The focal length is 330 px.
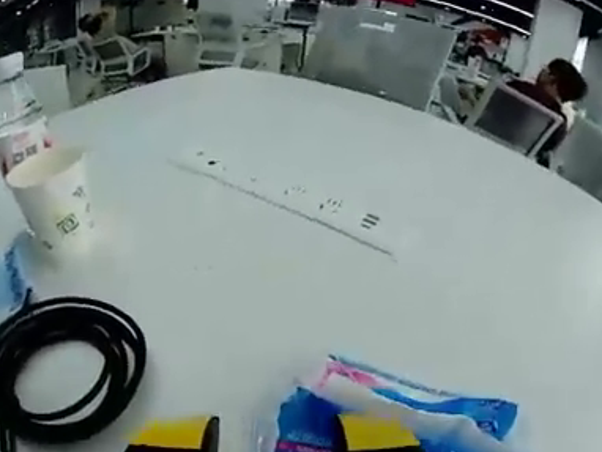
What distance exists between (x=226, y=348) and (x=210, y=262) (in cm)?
8.4

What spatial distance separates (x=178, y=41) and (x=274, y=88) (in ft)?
11.738

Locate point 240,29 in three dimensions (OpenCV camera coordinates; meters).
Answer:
(-0.542, -1.977, 2.860)

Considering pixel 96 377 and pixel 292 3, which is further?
pixel 292 3

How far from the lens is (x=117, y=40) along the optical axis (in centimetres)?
302.6

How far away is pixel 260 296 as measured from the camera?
0.784 feet

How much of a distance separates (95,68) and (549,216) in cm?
455.3

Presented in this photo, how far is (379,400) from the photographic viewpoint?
0.130 metres

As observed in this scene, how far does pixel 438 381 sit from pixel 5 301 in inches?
12.96

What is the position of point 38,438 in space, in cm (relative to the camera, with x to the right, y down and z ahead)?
(-14.4, 11.3, 11.2)

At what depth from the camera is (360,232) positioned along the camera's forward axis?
0.321 metres

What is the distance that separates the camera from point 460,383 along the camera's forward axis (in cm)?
19.5

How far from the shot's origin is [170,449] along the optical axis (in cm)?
7.1

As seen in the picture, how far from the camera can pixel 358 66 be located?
97.3 centimetres

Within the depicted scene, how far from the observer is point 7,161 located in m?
0.204

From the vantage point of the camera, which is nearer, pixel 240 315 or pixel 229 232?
pixel 240 315

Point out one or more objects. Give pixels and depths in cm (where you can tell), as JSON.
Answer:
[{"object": "cable", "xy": [66, 366]}, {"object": "white power strip", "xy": [287, 200], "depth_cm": 35.0}, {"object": "tissue pack", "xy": [429, 429], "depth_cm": 12.2}]

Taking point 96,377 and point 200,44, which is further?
point 200,44
